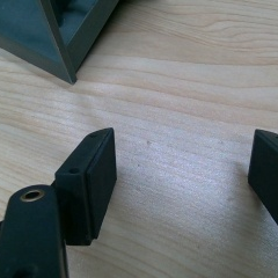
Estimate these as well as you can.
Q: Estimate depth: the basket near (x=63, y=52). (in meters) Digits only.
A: 0.119
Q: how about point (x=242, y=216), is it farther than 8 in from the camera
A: No.
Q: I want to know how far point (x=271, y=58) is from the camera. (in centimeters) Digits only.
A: 13.5
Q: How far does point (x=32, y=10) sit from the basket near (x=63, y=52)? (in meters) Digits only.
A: 0.040
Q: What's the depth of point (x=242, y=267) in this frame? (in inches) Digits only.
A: 3.4
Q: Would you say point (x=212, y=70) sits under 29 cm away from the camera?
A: Yes.
